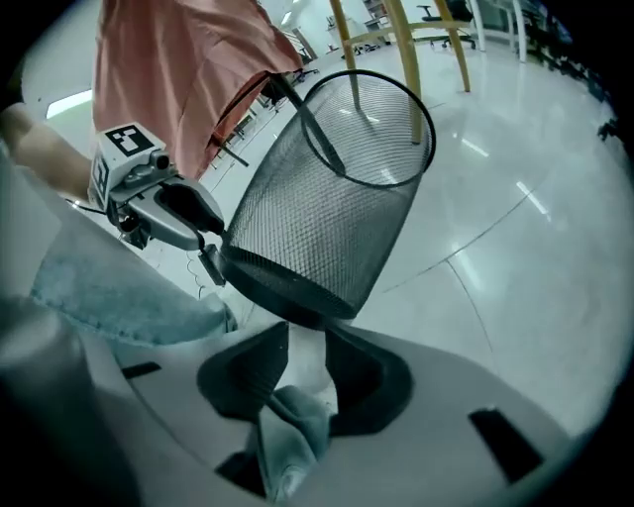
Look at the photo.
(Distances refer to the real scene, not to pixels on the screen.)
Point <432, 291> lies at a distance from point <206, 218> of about thirty-five centimetres.
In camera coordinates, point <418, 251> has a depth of twenty-three centimetres.
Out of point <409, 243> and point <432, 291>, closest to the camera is point <432, 291>.
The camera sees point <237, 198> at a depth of seventy-two centimetres.
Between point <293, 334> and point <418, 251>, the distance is twenty-nine centimetres.
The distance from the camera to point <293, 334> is twenty-eight centimetres.
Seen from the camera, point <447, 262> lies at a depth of twenty centimetres.
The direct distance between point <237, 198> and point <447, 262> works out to eighty-six centimetres.
